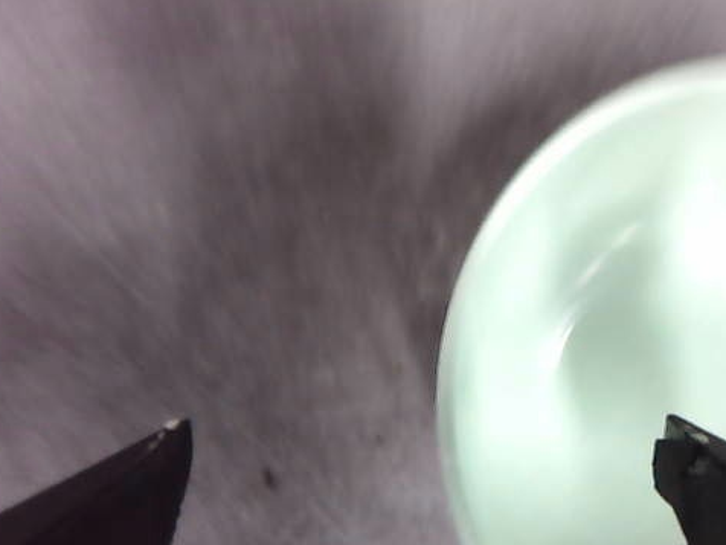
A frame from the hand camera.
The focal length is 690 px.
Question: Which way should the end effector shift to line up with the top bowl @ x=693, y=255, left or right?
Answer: For the top bowl @ x=693, y=255, it's right.

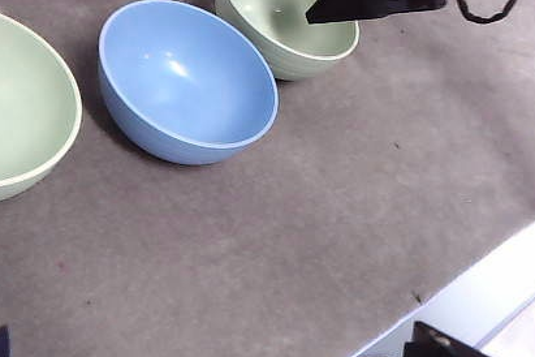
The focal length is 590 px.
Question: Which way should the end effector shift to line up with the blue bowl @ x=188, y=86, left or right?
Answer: For the blue bowl @ x=188, y=86, it's left.

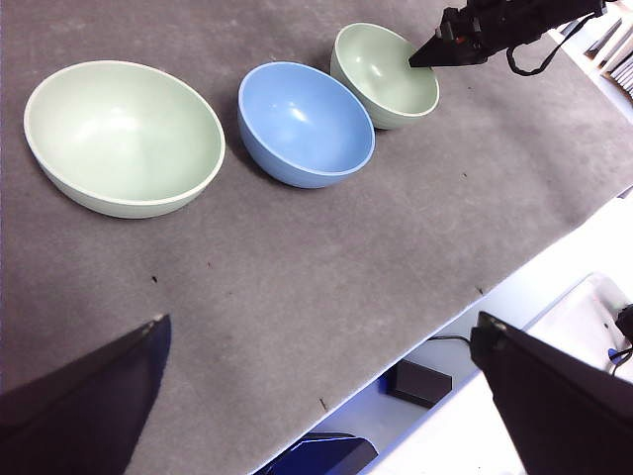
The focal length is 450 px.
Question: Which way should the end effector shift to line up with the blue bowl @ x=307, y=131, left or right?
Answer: For the blue bowl @ x=307, y=131, it's left.

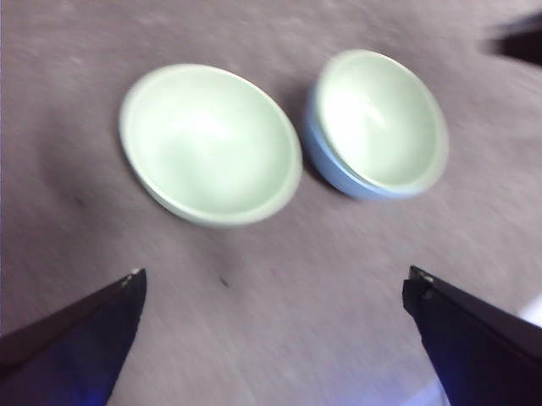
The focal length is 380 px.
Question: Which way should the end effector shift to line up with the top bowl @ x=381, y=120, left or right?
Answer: For the top bowl @ x=381, y=120, it's right.

